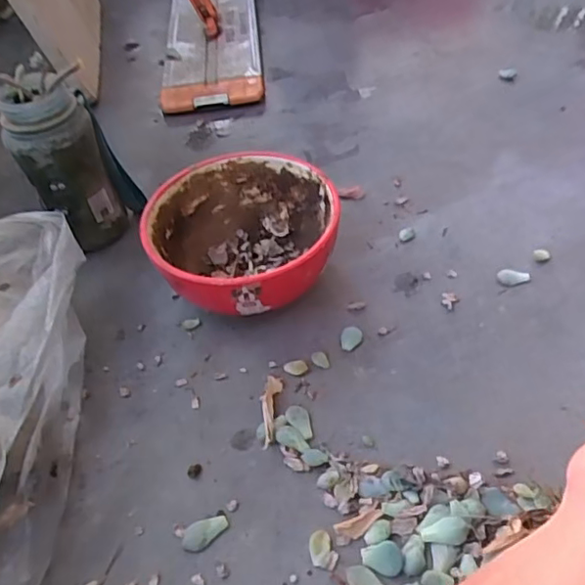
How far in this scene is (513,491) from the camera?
1.117 ft

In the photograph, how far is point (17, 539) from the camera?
33.6 cm

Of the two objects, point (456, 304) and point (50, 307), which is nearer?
point (50, 307)

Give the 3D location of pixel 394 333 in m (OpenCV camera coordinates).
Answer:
(0.075, 0.030, 0.431)

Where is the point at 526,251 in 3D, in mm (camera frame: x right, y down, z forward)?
(188, -33, 473)

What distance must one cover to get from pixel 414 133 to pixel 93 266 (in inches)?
13.62

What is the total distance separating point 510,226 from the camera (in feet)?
1.631

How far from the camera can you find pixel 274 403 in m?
0.397

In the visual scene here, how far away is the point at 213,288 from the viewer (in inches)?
15.30

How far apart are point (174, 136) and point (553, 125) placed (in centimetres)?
38.9

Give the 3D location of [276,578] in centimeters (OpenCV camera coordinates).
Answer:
(-0.9, 15.9, 32.7)

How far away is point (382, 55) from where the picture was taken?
0.720m

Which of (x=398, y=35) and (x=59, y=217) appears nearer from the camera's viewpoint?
(x=59, y=217)

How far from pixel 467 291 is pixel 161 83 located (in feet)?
1.448

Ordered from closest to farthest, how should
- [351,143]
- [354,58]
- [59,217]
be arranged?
[59,217]
[351,143]
[354,58]

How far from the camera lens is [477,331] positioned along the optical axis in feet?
1.406

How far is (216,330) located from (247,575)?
175 millimetres

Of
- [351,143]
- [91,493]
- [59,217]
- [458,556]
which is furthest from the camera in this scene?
[351,143]

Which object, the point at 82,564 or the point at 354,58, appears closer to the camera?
the point at 82,564

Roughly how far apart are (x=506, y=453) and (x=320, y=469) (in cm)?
11.4

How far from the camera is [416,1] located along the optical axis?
2.650ft

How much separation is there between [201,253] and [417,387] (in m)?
0.201

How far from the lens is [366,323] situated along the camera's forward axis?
0.438 metres
